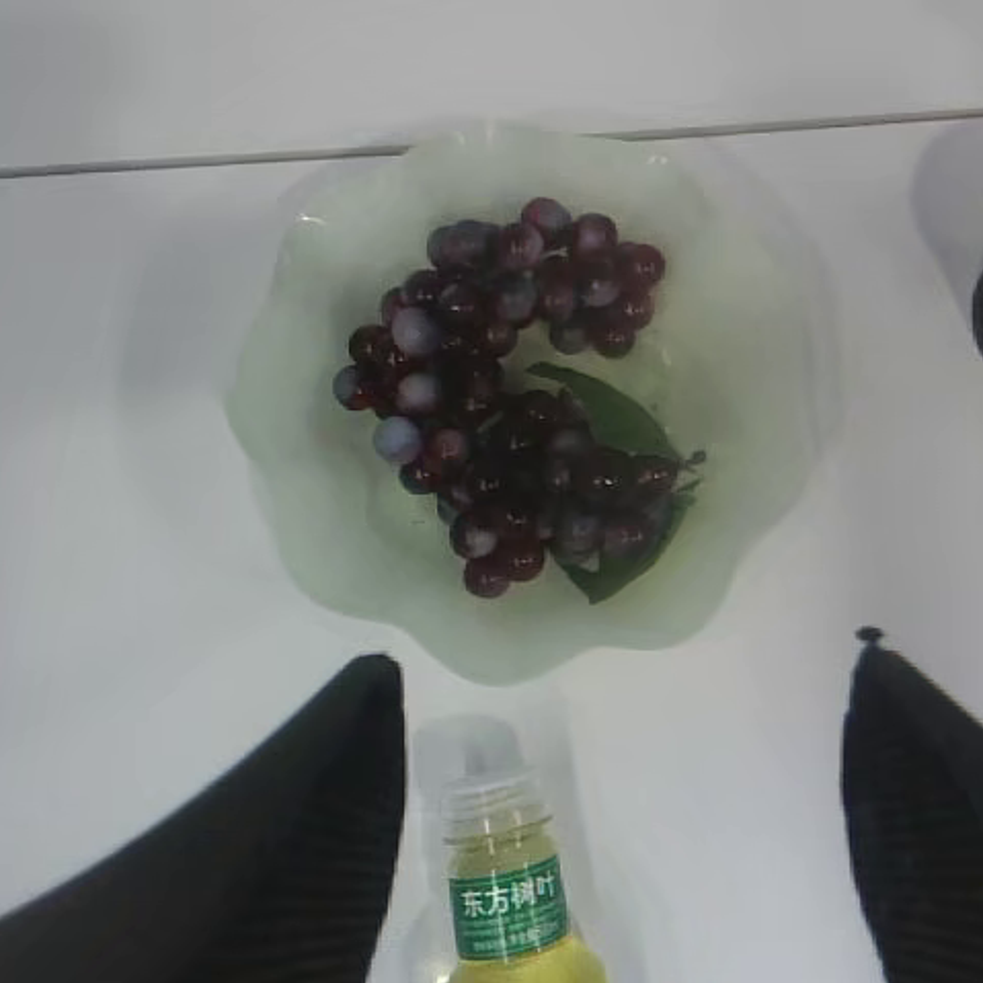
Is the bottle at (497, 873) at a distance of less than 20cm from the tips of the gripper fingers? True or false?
False.
